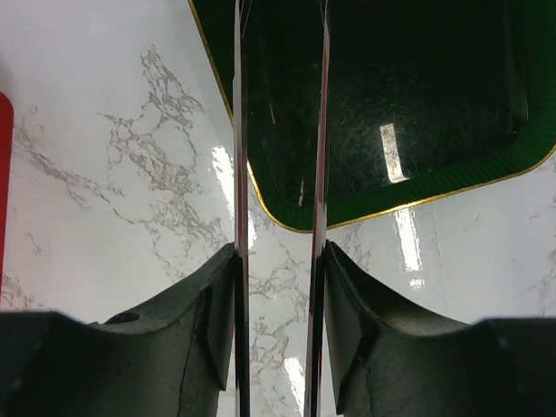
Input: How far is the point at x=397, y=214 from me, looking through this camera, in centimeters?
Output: It's about 24.1 cm away.
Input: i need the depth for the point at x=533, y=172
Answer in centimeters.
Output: Somewhere near 22.8 cm.
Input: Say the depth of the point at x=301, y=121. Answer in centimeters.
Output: The camera is 22.3 cm from the point at x=301, y=121.
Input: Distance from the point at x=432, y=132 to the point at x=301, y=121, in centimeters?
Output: Estimated: 8.3 cm.
